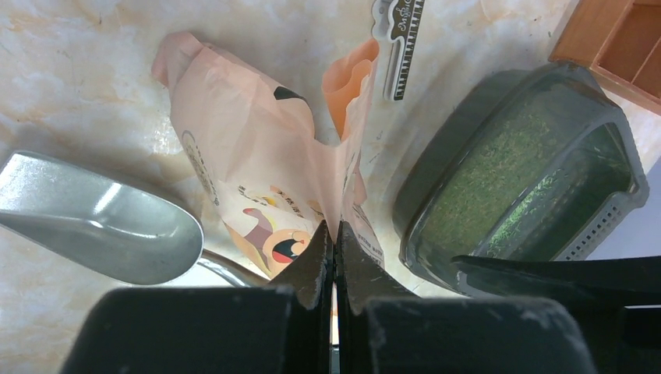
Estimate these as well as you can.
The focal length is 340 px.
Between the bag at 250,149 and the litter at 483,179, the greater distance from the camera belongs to the litter.
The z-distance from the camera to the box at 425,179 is 34.4 centimeters.
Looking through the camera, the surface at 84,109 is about 23.1 centimeters away.
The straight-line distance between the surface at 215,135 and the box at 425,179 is 22.5 centimeters.
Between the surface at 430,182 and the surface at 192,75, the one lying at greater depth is the surface at 430,182.
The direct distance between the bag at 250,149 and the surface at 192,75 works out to 6.9 centimeters.
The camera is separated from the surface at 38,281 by 27.6 centimeters.
